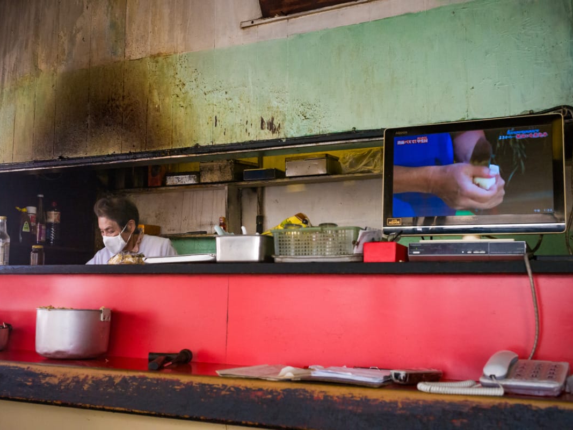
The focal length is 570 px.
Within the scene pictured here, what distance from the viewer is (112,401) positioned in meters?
1.88

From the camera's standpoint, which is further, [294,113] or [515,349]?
[294,113]

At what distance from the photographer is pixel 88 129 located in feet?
12.7

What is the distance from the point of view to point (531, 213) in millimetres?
1981

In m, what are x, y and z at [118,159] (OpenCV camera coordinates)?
(-1.12, -0.37, 3.77)

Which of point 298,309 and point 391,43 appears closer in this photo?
point 298,309

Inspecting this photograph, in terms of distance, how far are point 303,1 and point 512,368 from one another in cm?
260

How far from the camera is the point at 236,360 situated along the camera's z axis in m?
2.13

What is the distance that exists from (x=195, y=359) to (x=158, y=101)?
2089 mm

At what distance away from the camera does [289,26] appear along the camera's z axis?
3.50 m

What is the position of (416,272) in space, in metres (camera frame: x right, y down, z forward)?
(0.43, 0.19, 1.88)

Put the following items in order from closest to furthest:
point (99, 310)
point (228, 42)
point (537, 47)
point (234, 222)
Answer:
1. point (99, 310)
2. point (537, 47)
3. point (228, 42)
4. point (234, 222)

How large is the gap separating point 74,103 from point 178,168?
6.49ft

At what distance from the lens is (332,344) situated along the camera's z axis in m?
2.00

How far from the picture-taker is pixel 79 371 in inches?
77.7

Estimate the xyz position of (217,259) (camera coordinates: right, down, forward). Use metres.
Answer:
(-0.27, 0.18, 2.24)

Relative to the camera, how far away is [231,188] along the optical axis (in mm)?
5270

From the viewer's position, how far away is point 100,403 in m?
1.90

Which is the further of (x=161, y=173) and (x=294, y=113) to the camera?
(x=161, y=173)

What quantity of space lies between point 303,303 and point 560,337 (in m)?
0.83

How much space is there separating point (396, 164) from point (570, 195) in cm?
159

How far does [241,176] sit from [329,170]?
0.90m

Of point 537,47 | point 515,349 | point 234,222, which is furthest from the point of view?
point 234,222
